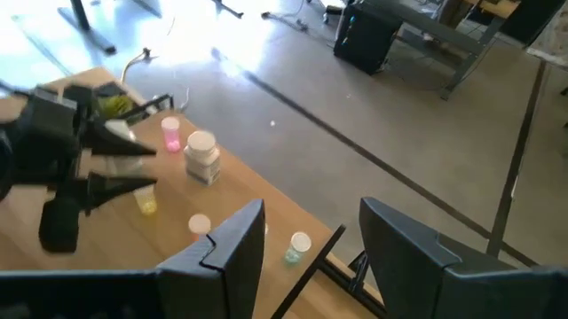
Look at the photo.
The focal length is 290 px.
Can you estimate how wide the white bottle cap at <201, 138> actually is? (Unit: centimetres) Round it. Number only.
4

